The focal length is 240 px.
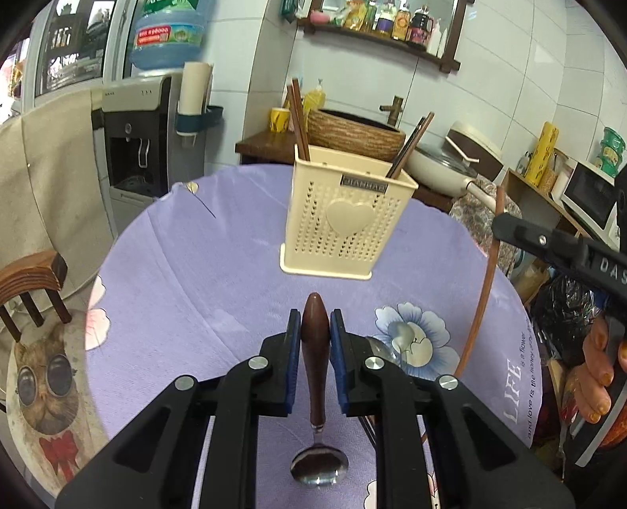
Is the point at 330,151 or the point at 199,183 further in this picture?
the point at 199,183

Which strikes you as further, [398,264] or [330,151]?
[398,264]

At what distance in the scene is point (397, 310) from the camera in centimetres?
31.3

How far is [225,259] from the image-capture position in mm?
320

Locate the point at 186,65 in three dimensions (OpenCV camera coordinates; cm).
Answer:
(-36.5, -54.2, 46.5)

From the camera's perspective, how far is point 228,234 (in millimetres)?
361

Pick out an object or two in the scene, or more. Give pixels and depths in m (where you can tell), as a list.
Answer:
- pan (445,167): 0.680 m
- round table (195,251): 0.318 m
- cream perforated utensil holder (346,227): 0.287 m
- wooden chair (33,283)
- spoon (314,354): 0.120 m

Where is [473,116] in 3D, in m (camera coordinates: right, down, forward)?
(0.814, -0.705, 0.891)

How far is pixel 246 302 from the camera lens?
275mm

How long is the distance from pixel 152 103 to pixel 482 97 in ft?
4.610

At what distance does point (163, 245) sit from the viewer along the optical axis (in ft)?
1.017

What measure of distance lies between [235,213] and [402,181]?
277mm

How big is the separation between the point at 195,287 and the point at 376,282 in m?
0.249

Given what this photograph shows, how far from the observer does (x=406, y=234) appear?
1.569ft

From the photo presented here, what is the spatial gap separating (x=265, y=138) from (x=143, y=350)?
86.7 centimetres

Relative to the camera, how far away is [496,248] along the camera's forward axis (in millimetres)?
137

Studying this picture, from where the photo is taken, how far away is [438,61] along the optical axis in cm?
73.5

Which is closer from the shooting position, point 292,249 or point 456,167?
point 292,249
